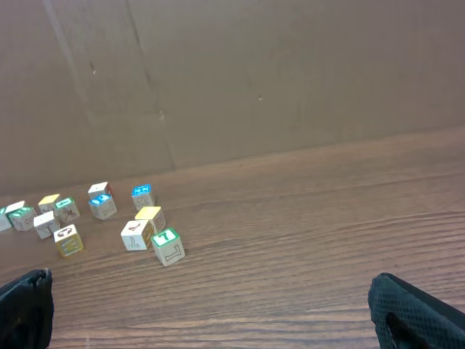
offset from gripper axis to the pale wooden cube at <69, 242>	left 9 inches, then down 8 inches
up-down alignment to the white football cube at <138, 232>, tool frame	down 7 inches
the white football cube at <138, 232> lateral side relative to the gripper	left
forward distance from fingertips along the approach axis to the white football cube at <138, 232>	11 inches
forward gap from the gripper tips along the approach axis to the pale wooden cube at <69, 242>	11 inches
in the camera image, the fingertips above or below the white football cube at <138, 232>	below
